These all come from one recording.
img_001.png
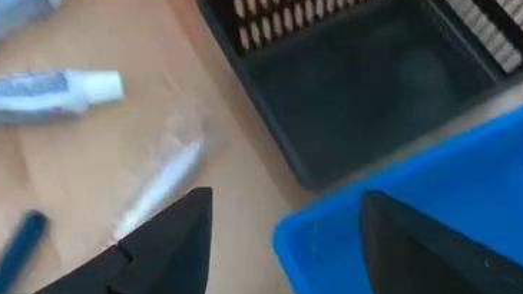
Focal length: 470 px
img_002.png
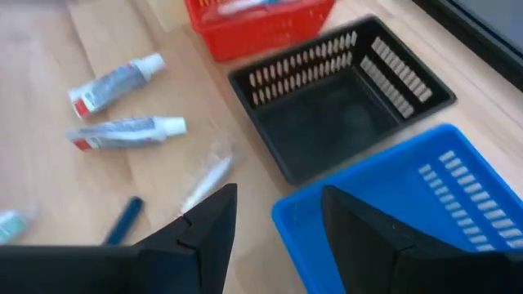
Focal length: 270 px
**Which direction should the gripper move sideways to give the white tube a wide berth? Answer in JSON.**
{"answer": "right"}

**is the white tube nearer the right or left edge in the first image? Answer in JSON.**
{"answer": "left"}

